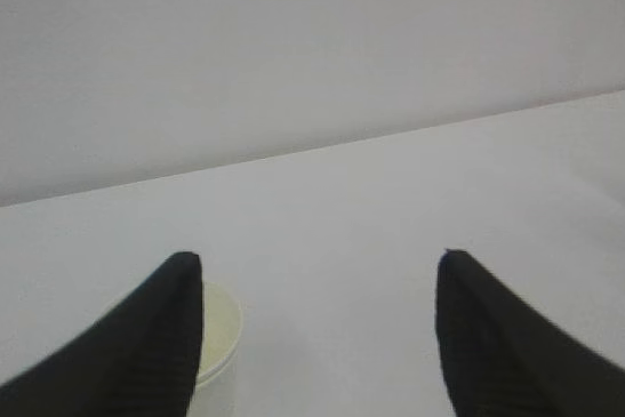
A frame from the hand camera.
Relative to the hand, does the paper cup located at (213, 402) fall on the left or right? left
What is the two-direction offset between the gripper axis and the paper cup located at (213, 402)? 4.6 centimetres to the left, then 12.3 centimetres down
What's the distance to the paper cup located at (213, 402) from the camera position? 25.0 centimetres
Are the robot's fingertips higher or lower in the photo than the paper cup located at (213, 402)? higher
